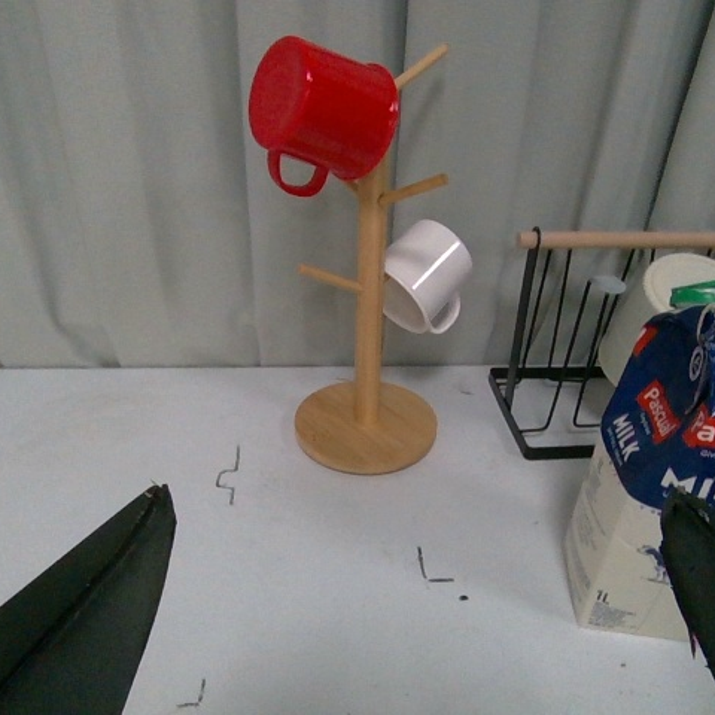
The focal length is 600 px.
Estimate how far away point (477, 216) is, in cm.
52.3
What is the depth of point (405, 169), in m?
0.49
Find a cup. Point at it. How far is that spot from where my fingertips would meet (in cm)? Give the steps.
Where the fingertips would meet: pixel (405, 491), depth ~ 10.2 cm
Cup: pixel (428, 261), depth ~ 47.2 cm
Forward = object depth - fingertip depth = 47.2 - 10.2 = 37.0 cm
Right of the fingertips ~ 5.1 cm
Down from the fingertips ~ -10.5 cm
Total distance = sqrt(forward**2 + right**2 + down**2) = sqrt(37.0**2 + 5.1**2 + (-10.5)**2) = 38.8 cm
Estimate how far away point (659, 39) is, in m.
0.45
